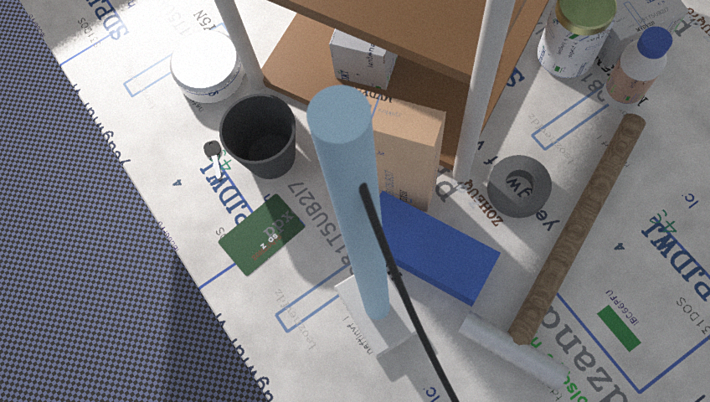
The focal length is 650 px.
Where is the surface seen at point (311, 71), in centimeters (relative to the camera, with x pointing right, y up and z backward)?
(-5.2, 15.4, -77.2)

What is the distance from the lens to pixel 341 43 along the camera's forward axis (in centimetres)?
69.9

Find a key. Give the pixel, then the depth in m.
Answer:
(213,154), 0.758 m

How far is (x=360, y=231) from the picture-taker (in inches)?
14.65

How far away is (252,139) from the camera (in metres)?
0.75

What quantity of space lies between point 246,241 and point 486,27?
0.38 meters

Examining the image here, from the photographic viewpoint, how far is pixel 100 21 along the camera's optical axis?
0.84 meters

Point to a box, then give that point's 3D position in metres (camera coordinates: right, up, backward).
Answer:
[406, 147], at (0.046, 0.047, -0.575)

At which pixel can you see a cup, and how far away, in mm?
(260, 135), 757 mm

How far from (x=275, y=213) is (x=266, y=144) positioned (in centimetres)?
8.6

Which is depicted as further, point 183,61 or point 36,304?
point 36,304

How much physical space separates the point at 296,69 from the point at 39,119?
132.6 centimetres

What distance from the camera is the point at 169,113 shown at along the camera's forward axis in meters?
0.78

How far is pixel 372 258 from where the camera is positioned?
434mm

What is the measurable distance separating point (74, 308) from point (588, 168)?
135.8 cm

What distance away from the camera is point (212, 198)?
0.74 m

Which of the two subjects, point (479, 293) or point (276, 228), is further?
point (276, 228)

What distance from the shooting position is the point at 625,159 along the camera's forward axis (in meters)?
0.70

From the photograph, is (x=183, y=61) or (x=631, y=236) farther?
(x=183, y=61)

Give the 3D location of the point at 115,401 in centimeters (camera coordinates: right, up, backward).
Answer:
(-57.2, -47.8, -154.7)
